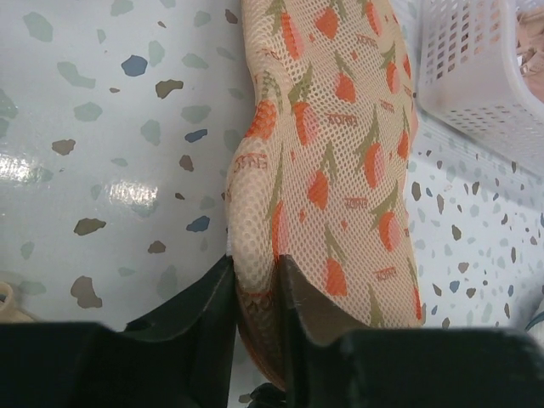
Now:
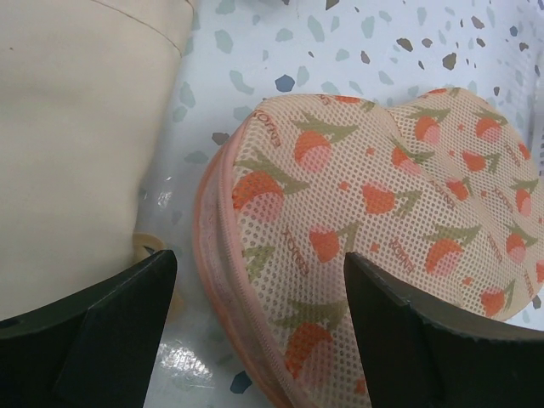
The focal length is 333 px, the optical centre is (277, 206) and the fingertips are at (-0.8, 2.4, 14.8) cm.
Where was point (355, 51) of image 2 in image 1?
[218, 11]
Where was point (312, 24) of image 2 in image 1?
out of view
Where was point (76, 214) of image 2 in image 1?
out of view
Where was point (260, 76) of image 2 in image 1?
[100, 62]
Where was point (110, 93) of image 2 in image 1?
out of view
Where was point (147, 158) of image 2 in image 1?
out of view
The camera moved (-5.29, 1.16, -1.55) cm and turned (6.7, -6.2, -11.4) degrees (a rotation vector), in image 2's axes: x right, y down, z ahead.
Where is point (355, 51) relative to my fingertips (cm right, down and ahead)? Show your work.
Match in image 1: (218, 11)
Lens distortion: small
Without the rotation = (218, 11) rotated by (-6.7, 6.2, 11.4) degrees = (290, 57)
Shift in x = 290 - 355 = -65 px
Pixels from centre = 290 - 277 = 13 px
Depth = (focal length · move right - pixels from centre · move ahead) / shift = (333 · (-5.29) - 13 · (-1.55)) / (-65) = (-1761.57 - (-20.15)) / (-65) = -1741.42 / (-65) = 26.8 cm
Right of the camera ≈ 6.4 cm
Down from the camera ≈ -12.6 cm
Offset = (right, down, depth) - fingertips = (6.4, -12.6, 26.8) - (-0.8, 2.4, 14.8) = (7.2, -15.0, 12.0) cm
Is that point where the fingertips would close? no
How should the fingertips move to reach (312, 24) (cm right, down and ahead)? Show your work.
Match in image 1: out of view, so can't triangulate
Estimated depth ≈ 24.5 cm
Right of the camera ≈ 2.6 cm
Down from the camera ≈ -13.6 cm
Offset = (right, down, depth) - fingertips = (2.6, -13.6, 24.5) - (-0.8, 2.4, 14.8) = (3.4, -16.0, 9.7) cm
Is that point where the fingertips would close? no
